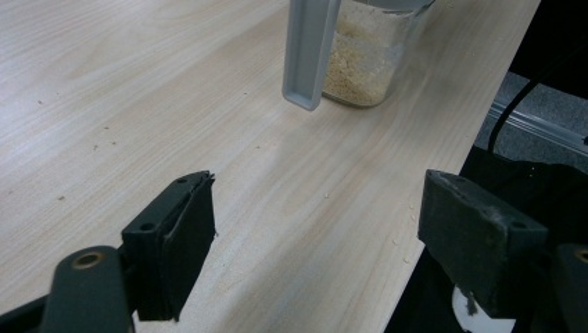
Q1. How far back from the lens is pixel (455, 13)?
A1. Around 29.0 cm.

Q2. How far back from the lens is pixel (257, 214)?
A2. Around 15.5 cm.

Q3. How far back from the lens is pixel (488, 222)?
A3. Around 7.0 cm.

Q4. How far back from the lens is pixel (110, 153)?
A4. Around 17.0 cm.

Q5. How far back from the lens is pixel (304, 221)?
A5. Around 15.4 cm.

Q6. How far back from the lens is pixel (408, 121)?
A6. Around 20.0 cm.

